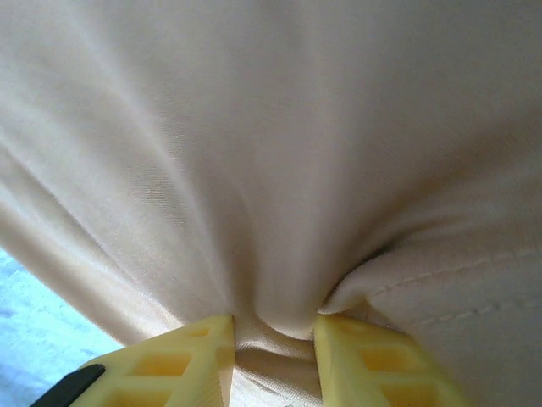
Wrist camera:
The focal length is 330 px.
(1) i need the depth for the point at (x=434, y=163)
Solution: It's about 6.0 centimeters away.
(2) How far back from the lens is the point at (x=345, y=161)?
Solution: Looks like 6.6 centimeters.
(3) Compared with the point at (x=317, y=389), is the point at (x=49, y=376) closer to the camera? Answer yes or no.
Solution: No
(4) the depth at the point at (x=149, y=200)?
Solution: Close to 9.7 centimeters.
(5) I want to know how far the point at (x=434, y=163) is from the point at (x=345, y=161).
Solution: About 1.6 centimeters, straight-line.
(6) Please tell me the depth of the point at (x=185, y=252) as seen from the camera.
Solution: Roughly 10.0 centimeters.
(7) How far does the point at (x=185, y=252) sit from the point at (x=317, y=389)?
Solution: My estimate is 5.8 centimeters.
